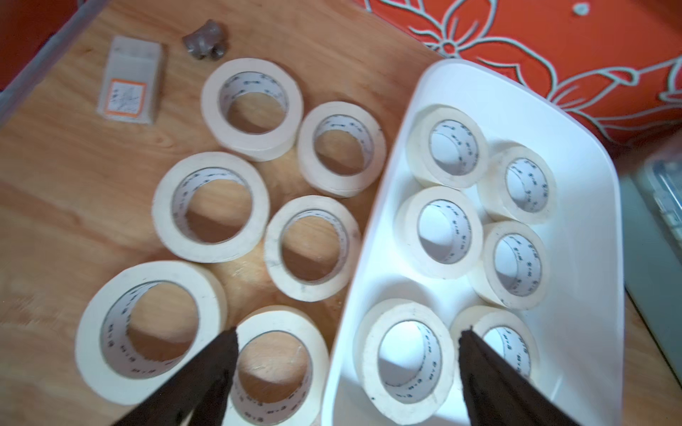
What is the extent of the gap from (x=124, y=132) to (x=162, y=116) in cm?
4.4

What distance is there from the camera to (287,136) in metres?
0.294

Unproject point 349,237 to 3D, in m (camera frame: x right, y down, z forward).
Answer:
(0.006, 0.034, 0.285)

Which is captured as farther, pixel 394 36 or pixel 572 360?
pixel 394 36

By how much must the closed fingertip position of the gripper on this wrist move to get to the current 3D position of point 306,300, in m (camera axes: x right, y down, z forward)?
(-0.041, 0.046, 0.166)

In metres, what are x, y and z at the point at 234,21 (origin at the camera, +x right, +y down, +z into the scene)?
(-0.157, -0.249, 0.344)

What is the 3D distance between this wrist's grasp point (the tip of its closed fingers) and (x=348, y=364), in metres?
0.228

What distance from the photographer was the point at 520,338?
0.308m

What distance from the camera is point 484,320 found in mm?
303

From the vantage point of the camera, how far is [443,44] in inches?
16.93

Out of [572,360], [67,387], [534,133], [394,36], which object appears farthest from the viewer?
[394,36]

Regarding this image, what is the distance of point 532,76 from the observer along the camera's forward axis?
423mm

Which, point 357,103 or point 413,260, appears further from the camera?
point 357,103

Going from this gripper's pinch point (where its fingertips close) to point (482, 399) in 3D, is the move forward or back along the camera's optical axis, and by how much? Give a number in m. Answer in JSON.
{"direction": "back", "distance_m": 0.020}

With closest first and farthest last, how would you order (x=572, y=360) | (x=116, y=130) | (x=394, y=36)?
(x=116, y=130)
(x=572, y=360)
(x=394, y=36)

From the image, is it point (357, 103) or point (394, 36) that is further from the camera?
point (394, 36)

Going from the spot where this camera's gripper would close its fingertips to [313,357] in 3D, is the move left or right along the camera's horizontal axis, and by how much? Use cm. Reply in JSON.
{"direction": "left", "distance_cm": 3.2}

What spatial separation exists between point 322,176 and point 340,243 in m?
0.086

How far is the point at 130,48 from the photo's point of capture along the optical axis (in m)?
0.285

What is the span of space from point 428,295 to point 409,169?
0.556 feet

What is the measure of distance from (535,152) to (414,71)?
23.2 cm

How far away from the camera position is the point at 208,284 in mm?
243

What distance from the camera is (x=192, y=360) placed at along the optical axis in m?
0.076

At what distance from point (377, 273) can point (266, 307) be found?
5.59 inches

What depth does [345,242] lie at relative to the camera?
293 mm

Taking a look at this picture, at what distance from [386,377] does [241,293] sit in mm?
201

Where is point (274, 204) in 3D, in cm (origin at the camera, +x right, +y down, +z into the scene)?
(-9.0, -0.3, 30.8)
